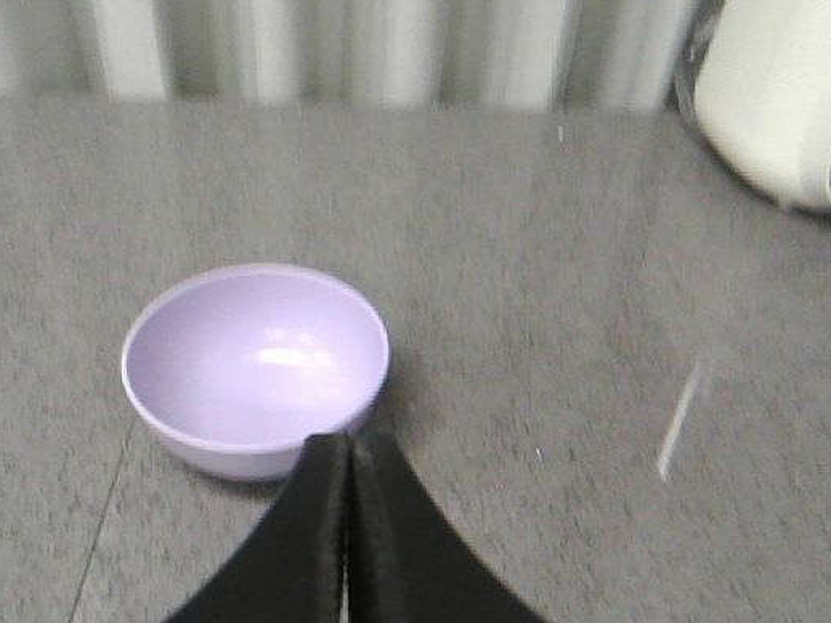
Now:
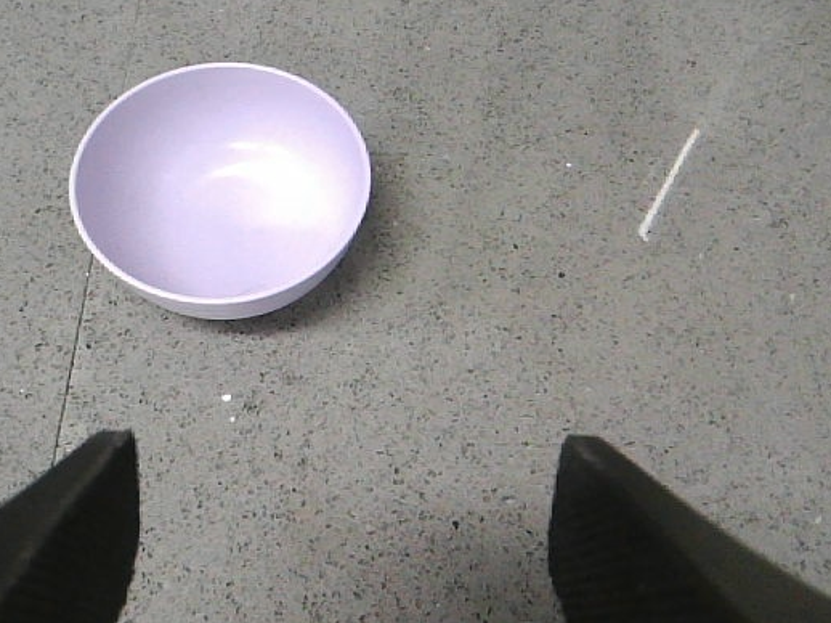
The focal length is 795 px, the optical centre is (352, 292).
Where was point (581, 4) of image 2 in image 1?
[572, 241]
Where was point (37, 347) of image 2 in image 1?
[70, 509]
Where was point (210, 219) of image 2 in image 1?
[243, 397]
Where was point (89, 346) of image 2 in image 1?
[118, 508]
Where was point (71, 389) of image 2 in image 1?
[97, 546]
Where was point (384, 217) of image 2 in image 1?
[402, 402]
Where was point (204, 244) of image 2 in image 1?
[235, 418]
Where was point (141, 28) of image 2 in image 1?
[193, 254]
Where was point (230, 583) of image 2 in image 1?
out of view
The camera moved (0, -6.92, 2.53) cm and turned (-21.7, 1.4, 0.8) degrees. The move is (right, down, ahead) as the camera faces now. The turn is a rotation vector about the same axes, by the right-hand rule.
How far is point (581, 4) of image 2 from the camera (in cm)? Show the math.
In image 1: (572, 241)
Lens distortion: small
Without the rotation = (572, 241) rotated by (21.7, -1.4, -0.8) degrees = (570, -87)
Parallax in y = -87 − 4 = -91 px
Pixels from centre = -87 − 292 = -379 px
Depth = (focal length × move down − pixels from centre × move ahead) ÷ parallax = (795 × (-6.92) − (-379) × 2.53) ÷ (-91) = (-5501.4 − (-958.87)) ÷ (-91) = -4542.53 ÷ (-91) = 49.9 cm
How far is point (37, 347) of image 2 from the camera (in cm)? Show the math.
In image 1: (70, 509)
Lens distortion: small
Without the rotation = (70, 509) rotated by (21.7, -1.4, -0.8) degrees = (58, 207)
Parallax in y = 207 − 347 = -140 px
Pixels from centre = 207 − 292 = -85 px
Depth = (focal length × move down − pixels from centre × move ahead) ÷ parallax = (795 × (-6.92) − (-85) × 2.53) ÷ (-140) = (-5501.4 − (-215.05)) ÷ (-140) = -5286.35 ÷ (-140) = 37.8 cm
